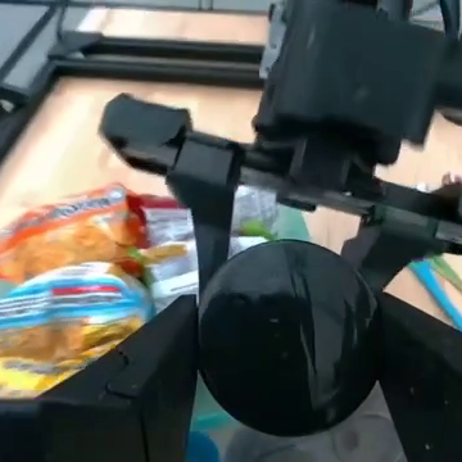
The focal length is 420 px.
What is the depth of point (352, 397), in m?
0.09
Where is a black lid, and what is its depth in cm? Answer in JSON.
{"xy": [289, 336], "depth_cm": 8.5}
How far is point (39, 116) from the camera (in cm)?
52.7
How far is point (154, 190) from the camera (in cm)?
45.0
